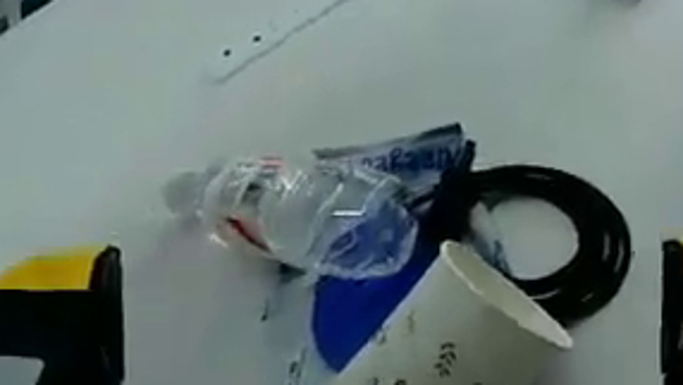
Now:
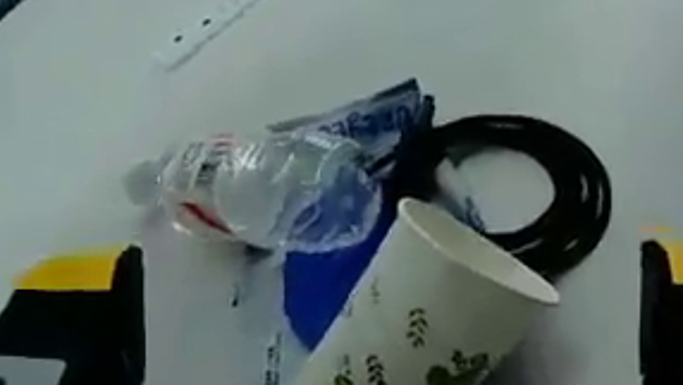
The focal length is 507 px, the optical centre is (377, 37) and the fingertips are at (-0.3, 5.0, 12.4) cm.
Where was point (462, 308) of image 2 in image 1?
[488, 346]
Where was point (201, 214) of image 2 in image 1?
[243, 230]
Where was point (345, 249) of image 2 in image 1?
[378, 278]
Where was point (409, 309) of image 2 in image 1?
[441, 342]
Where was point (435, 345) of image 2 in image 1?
[460, 377]
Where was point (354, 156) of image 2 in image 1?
[395, 191]
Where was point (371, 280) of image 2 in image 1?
[407, 312]
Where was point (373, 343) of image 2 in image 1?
[403, 369]
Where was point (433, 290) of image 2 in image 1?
[465, 327]
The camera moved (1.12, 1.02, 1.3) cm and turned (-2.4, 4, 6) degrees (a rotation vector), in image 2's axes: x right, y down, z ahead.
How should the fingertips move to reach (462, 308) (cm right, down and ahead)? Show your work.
Same point in image 1: (488, 346)
Lens distortion: too large to triangulate
Estimated depth ≈ 13.2 cm
Right of the camera ≈ 2.5 cm
Down from the camera ≈ 7.9 cm
Offset = (right, down, depth) − fingertips = (2.5, 7.9, 13.2) − (-0.3, 5.0, 12.4) = (2.8, 2.9, 0.8) cm
Between the fingers? no
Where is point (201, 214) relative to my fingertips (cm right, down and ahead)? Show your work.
Same point in image 1: (243, 230)
Lens distortion: too large to triangulate
Estimated depth ≈ 24.1 cm
Right of the camera ≈ -9.1 cm
Down from the camera ≈ 9.2 cm
Offset = (right, down, depth) − fingertips = (-9.1, 9.2, 24.1) − (-0.3, 5.0, 12.4) = (-8.8, 4.2, 11.7) cm
Between the fingers? no
